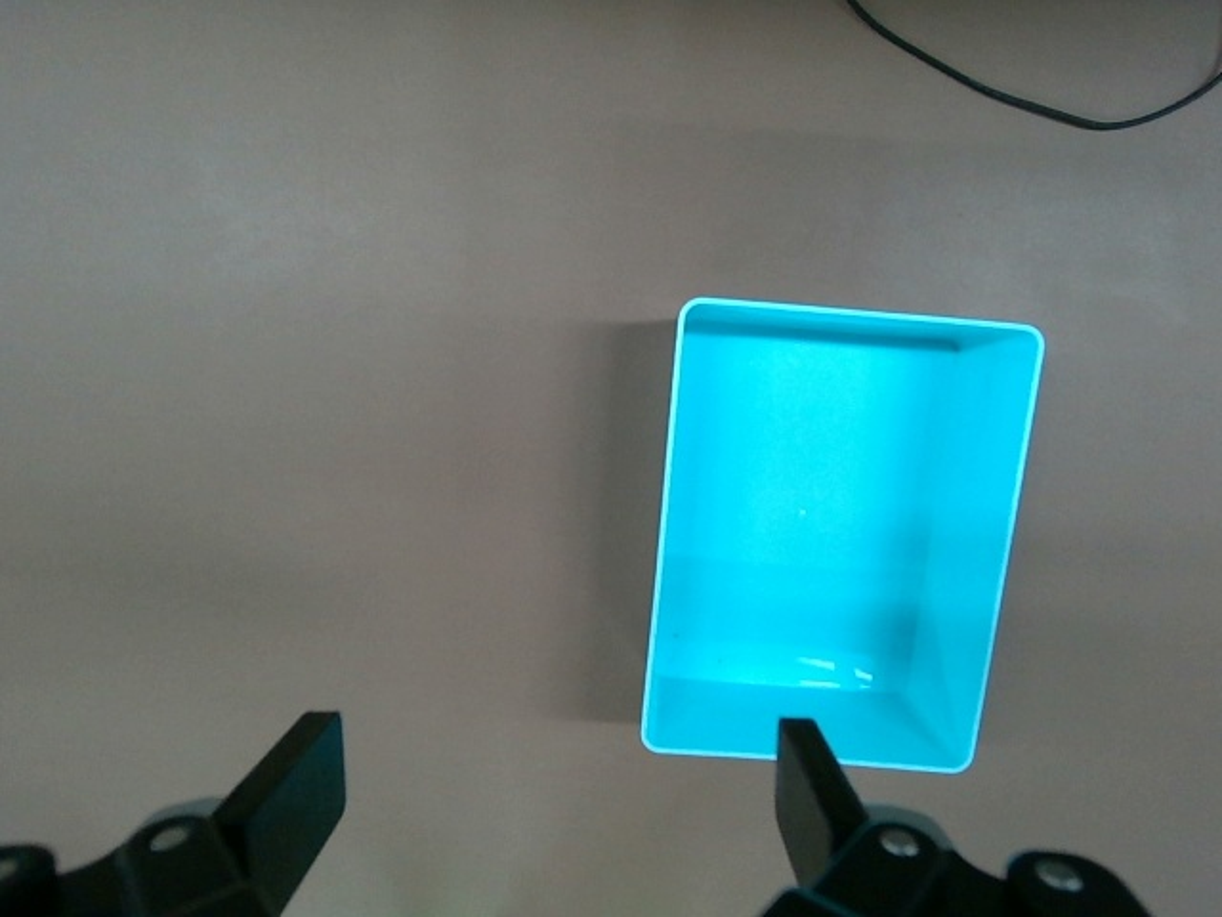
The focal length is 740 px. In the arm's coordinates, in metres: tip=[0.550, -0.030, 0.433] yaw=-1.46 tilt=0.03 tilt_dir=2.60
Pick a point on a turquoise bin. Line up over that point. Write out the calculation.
Turquoise bin: pixel (846, 447)
Where the gripper would land: (606, 465)
Error right in the picture ≈ 0.183 m
Error up in the picture ≈ 0.013 m
Picture right, in the arm's axes = (cos(yaw), sin(yaw)) = (cos(-1.46), sin(-1.46)) = (0.111, -0.994)
Picture up, in the arm's axes = (-sin(yaw), cos(yaw)) = (0.994, 0.111)
Move = error right × picture right + error up × picture up = 0.183 × (0.111, -0.994) + 0.013 × (0.994, 0.111) = (0.033, -0.180) m
Target = tip + move = (0.550, -0.030) + (0.033, -0.180) = (0.583, -0.210) m
Distance to move = √(0.033² + (-0.180)²) = 0.183 m
Lined up before the move (within 0.02 m)? 0.183 ≥ 0.02, so no
